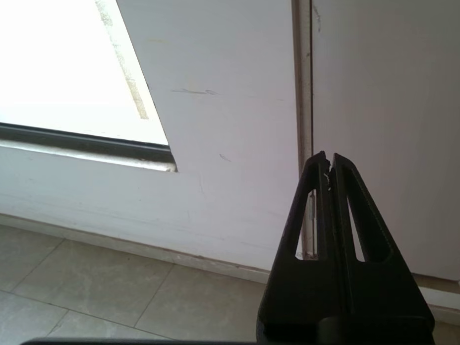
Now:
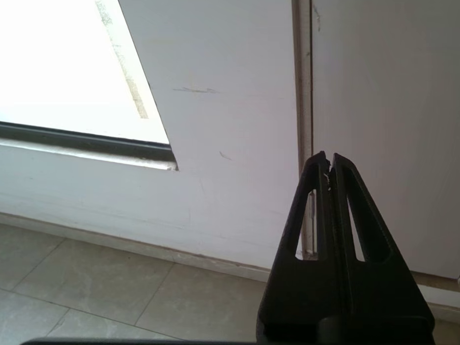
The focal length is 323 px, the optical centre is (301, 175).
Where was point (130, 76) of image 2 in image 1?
[128, 77]
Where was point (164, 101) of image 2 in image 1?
[163, 102]
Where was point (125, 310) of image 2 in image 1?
[124, 312]
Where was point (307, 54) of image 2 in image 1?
[307, 55]
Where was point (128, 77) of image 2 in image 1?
[126, 77]
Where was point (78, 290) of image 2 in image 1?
[77, 292]
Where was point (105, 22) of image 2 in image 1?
[104, 22]
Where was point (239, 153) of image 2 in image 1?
[239, 155]
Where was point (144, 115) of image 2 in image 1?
[144, 116]
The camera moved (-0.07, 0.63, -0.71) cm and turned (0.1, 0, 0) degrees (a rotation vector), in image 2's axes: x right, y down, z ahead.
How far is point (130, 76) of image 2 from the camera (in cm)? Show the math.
Match in image 1: (128, 77)
Lens distortion: small
With the camera's turn undone = (128, 77) rotated by (-0.1, 0, 0) degrees = (128, 78)
Shift in x = 128 - 130 = -2 px, too small to triangulate
Depth: about 94.2 cm
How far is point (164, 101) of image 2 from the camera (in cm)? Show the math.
Match in image 1: (163, 102)
Lens distortion: small
With the camera's turn undone = (163, 102) rotated by (-0.1, 0, 0) degrees = (163, 103)
Shift in y = 103 - 101 = 2 px, too small to triangulate
Depth: about 86.7 cm
